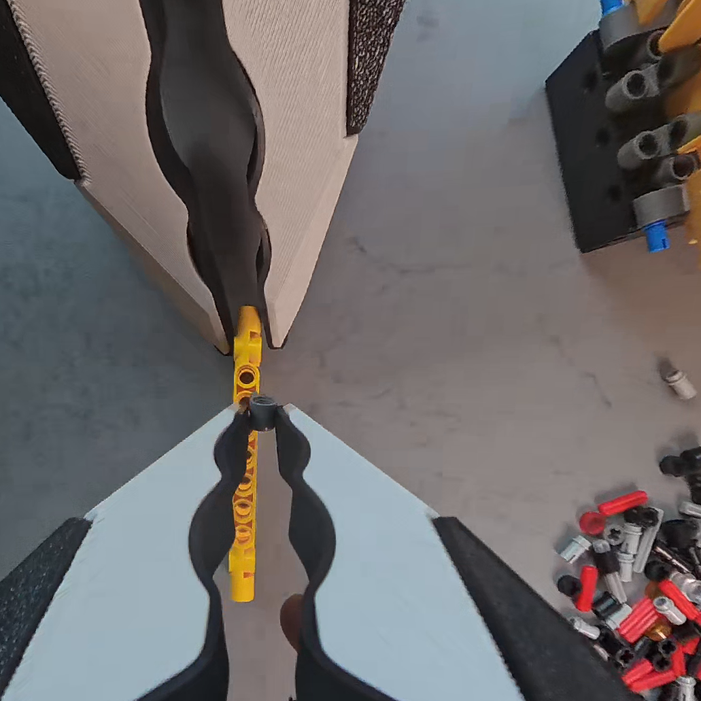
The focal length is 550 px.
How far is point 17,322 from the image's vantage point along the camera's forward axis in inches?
6.75

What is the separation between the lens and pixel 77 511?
0.548 feet

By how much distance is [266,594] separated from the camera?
17.5 centimetres

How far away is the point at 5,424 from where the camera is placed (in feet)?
0.545

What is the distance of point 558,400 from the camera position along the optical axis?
0.203 metres

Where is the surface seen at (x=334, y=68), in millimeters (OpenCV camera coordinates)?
(-5, -55, 129)

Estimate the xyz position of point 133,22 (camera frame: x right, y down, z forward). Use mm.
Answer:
(-43, -61, 117)

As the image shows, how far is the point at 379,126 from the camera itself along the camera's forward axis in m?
0.202

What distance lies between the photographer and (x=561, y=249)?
209 mm

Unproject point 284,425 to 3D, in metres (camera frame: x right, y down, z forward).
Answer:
(-0.016, 0.019, 0.126)

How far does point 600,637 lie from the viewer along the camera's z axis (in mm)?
193

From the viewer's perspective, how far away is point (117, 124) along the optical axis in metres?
0.125
